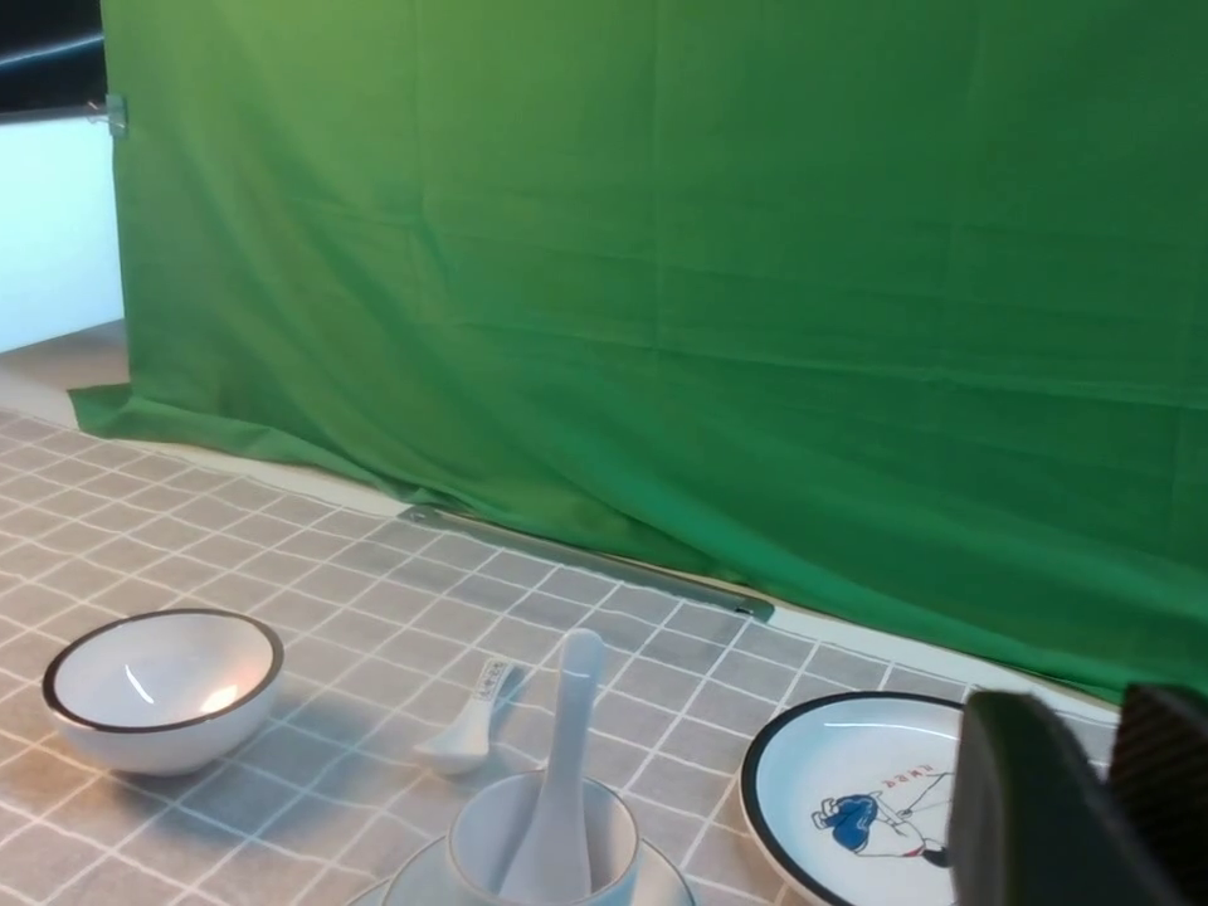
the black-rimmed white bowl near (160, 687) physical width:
4.3 inches
